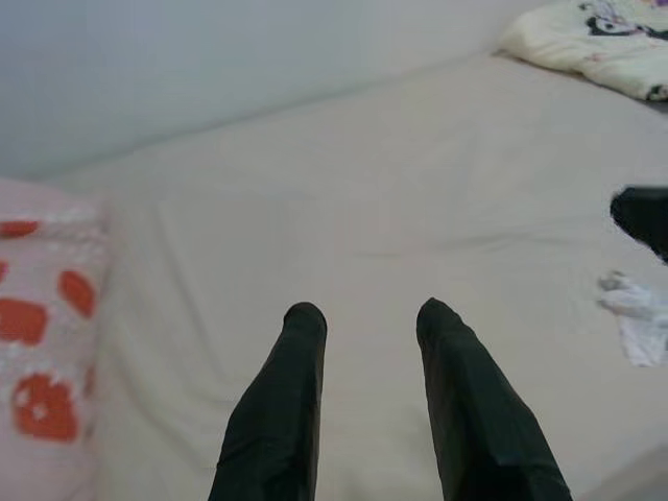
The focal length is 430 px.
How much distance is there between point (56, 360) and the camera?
1.409ft

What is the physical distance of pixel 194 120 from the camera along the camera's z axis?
87.6 centimetres

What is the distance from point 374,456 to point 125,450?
25.2 centimetres

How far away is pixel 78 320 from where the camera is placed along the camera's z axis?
49.3cm

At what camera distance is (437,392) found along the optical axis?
0.08 metres

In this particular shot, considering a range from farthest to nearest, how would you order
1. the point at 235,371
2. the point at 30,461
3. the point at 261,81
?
the point at 261,81 → the point at 235,371 → the point at 30,461

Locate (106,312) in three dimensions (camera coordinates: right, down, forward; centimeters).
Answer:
(-30.8, 7.9, 56.6)

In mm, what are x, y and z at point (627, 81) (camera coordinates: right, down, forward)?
(556, -333, 846)

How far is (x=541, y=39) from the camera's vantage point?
958 mm

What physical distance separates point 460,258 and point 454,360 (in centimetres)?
49.0

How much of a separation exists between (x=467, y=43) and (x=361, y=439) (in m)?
0.94

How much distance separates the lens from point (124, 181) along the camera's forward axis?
796 millimetres

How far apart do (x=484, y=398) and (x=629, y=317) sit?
1.570 ft

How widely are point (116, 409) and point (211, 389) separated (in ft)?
0.35

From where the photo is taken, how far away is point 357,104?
2.945 ft

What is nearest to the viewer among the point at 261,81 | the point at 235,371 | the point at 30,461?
the point at 30,461

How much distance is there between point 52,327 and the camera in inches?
17.63

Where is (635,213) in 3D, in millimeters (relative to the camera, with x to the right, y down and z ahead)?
(149, -20, 221)

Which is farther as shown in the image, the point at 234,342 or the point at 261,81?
the point at 261,81

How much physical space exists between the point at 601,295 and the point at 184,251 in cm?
54.0

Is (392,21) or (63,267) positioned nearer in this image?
(63,267)

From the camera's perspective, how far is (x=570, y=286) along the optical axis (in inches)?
19.41

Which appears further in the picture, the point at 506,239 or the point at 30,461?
the point at 506,239
